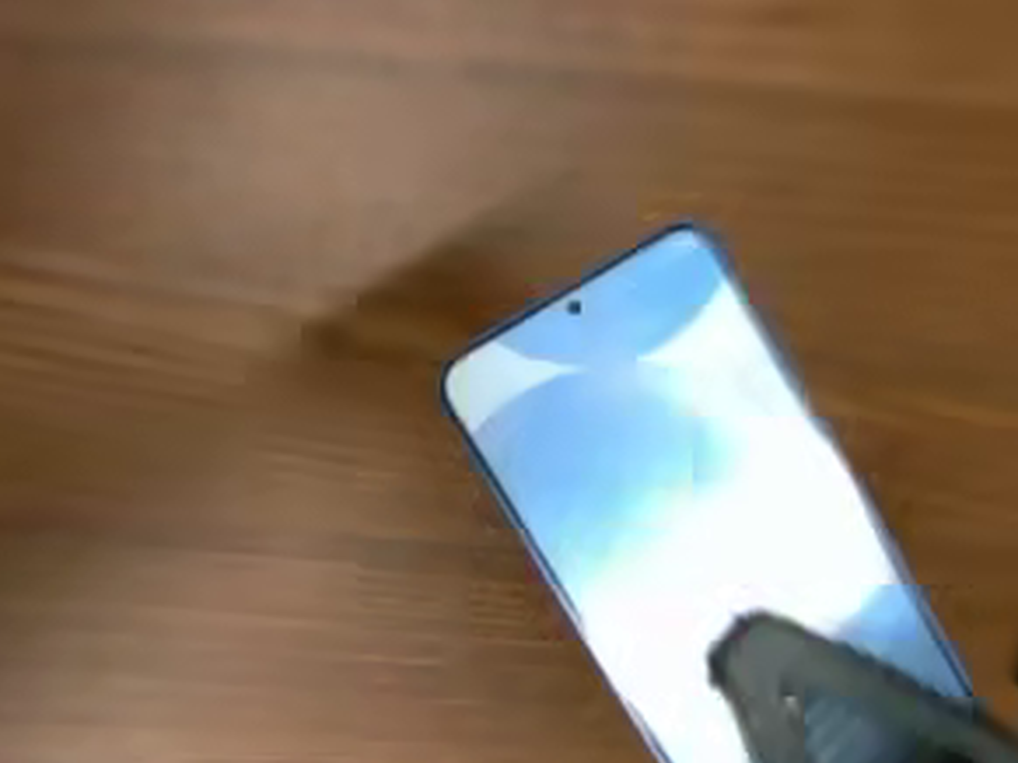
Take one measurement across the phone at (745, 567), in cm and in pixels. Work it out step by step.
Physical span ≈ 7.5 cm
Edges: (596, 657), (864, 497)
Apparent span = √((864 − 596)² + (657 − 497)²) = 312 px
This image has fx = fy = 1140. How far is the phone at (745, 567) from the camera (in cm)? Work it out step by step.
Depth = focal length × physical span / apparent span = 1140 × 7.5 / 312 = 27.4 cm
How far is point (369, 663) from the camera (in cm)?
37.8
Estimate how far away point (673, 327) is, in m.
0.259
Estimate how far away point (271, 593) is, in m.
0.360
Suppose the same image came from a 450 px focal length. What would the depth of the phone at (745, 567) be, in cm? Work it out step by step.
Depth = focal length × physical span / apparent span = 450 × 7.5 / 312 = 10.8 cm
